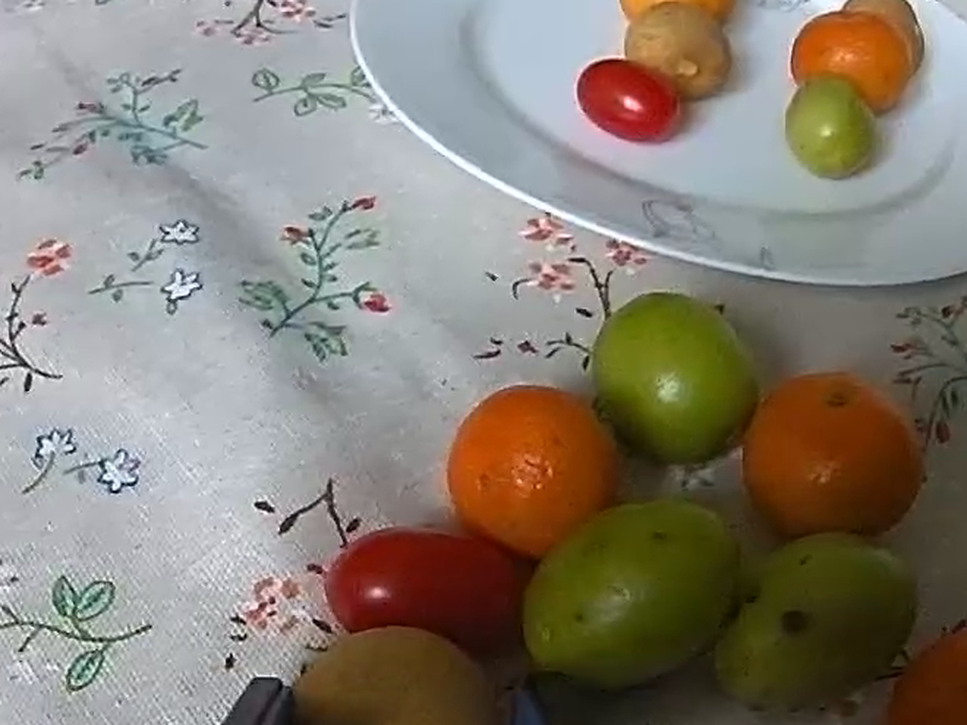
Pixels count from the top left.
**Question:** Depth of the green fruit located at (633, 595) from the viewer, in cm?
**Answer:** 16.0 cm

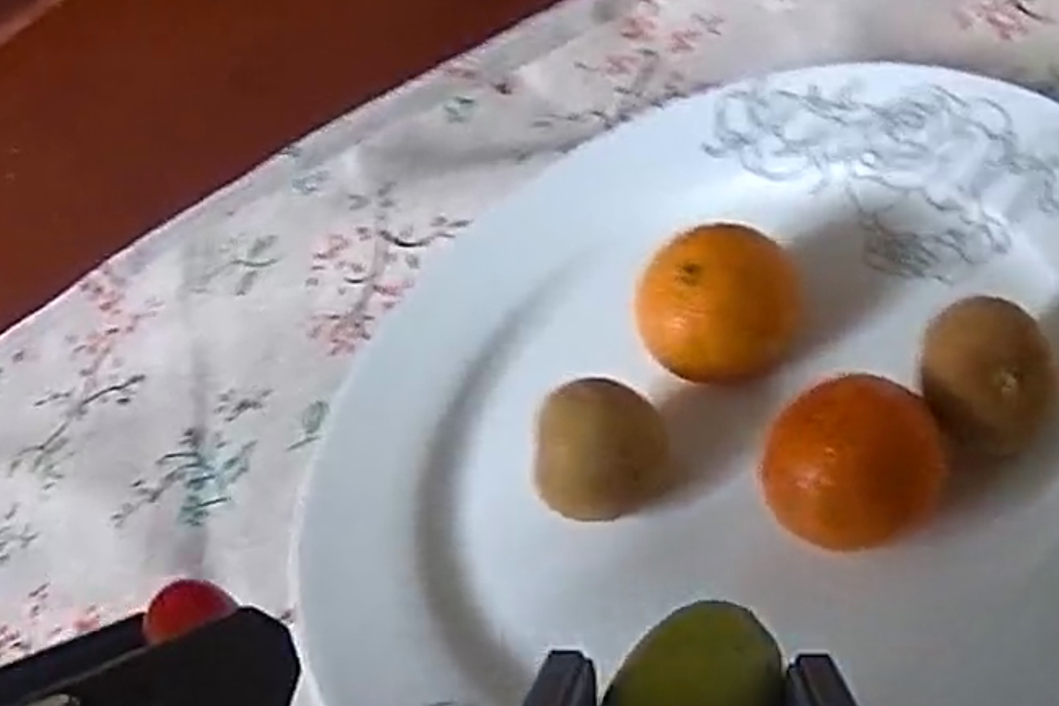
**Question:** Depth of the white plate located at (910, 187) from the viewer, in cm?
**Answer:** 27.4 cm

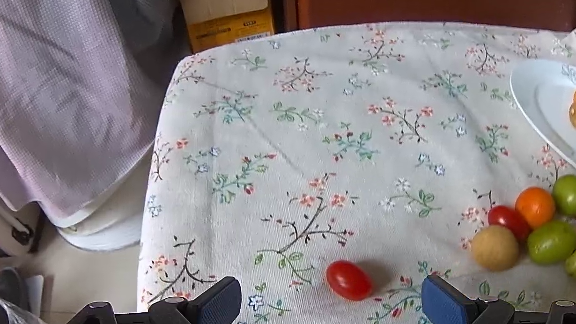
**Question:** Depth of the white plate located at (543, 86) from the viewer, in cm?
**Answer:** 31.7 cm

